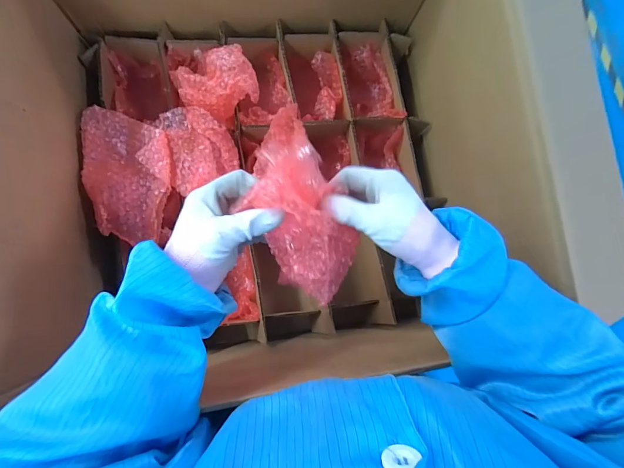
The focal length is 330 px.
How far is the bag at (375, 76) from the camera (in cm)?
57.9
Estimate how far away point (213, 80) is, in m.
0.434
